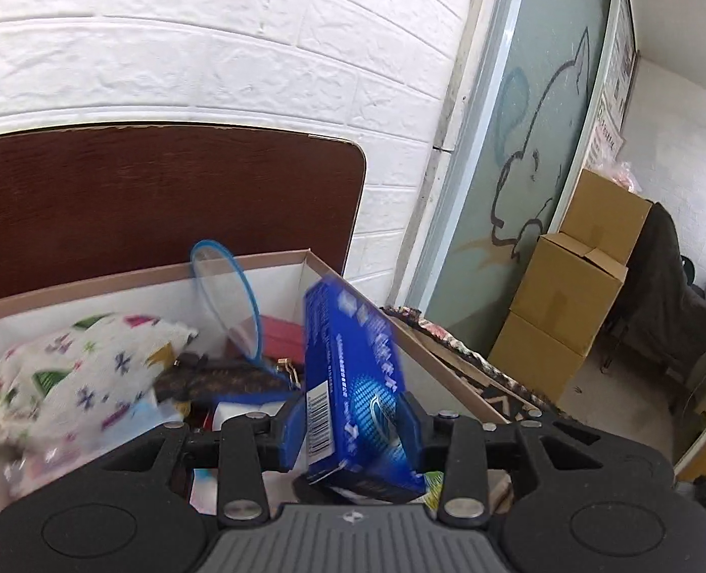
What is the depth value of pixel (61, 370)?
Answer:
15.0 centimetres
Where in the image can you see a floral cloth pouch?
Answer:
(80, 371)
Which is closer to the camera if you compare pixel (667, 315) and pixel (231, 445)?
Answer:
pixel (231, 445)
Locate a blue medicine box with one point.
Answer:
(358, 386)
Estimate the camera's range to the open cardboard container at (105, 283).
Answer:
23.9 centimetres
